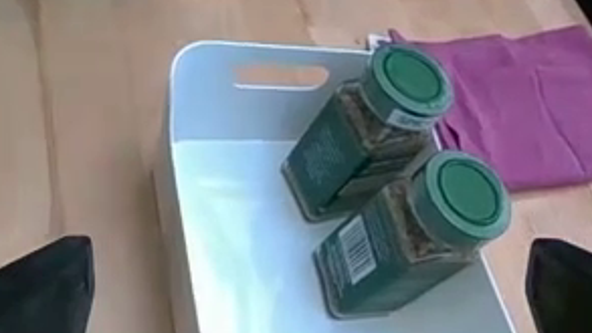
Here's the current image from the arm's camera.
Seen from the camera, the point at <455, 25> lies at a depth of 22 inches.
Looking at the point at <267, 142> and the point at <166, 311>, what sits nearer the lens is the point at <166, 311>.
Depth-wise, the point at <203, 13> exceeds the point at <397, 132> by 5 inches.
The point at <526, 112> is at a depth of 20 inches.
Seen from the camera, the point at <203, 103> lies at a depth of 14 inches.
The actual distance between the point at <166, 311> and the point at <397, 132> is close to 6 inches.
